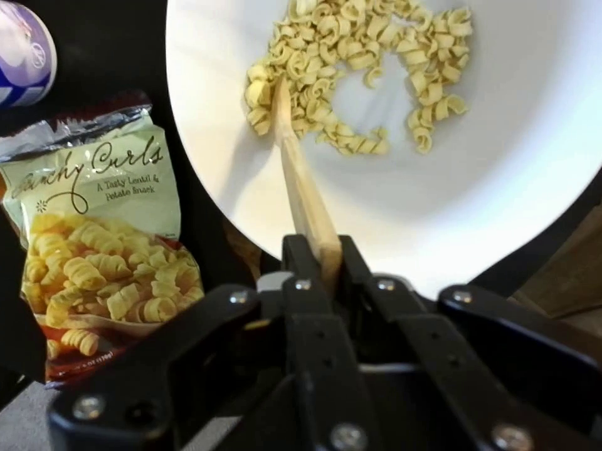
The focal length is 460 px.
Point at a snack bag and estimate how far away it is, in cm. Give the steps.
Location: (81, 174)
Endpoints: (25, 258), (179, 216)
Size in pixels = √((179 - 25)² + (258 - 216)²) = 160 px
Physical size ≈ 16.2 cm
Distance = focal length · physical size / size in pixels = 460 · 16.2 / 160 = 46.6 cm
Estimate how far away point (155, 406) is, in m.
0.09
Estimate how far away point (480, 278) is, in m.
0.47
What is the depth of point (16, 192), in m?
0.49
